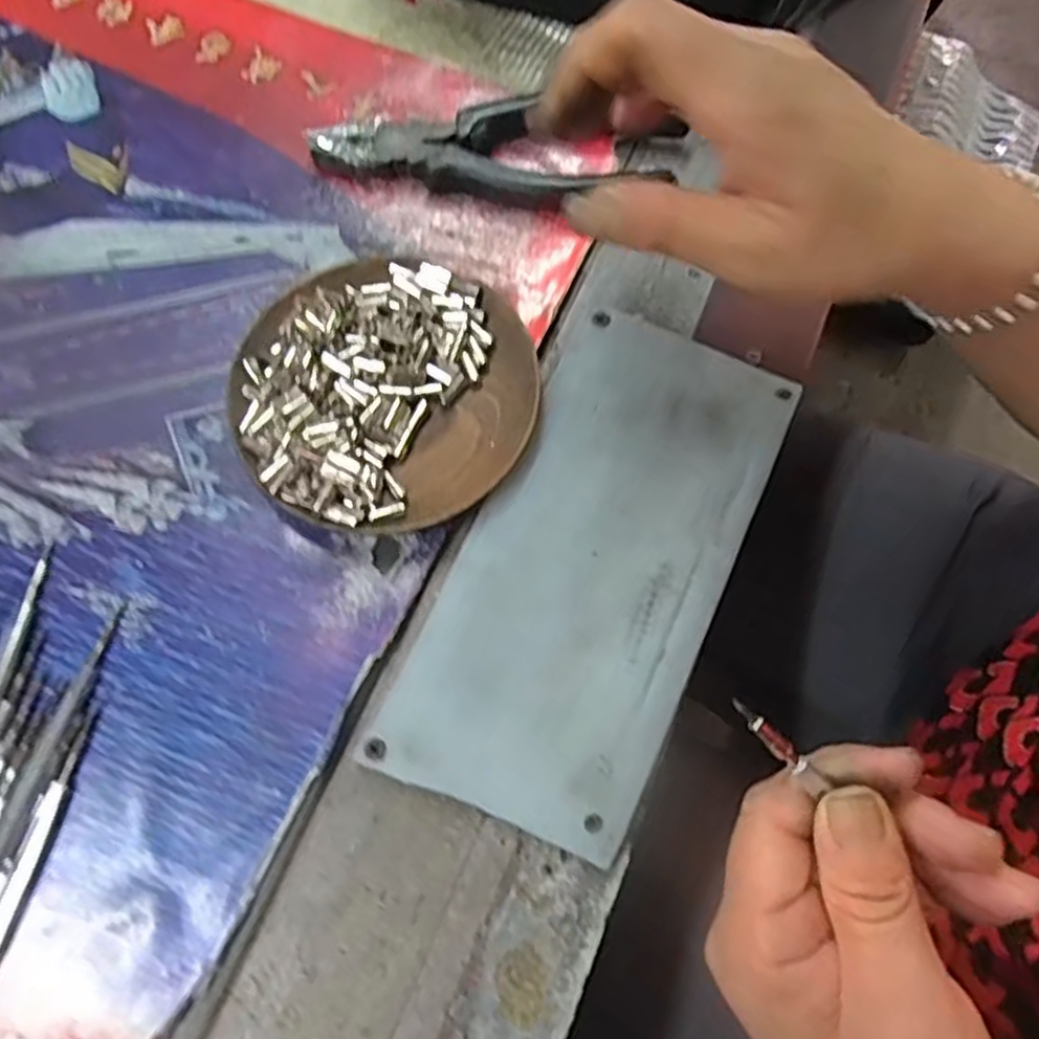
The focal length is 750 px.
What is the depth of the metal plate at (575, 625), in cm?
28.2
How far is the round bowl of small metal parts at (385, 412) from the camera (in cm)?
29.5
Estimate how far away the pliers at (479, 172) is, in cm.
33.3
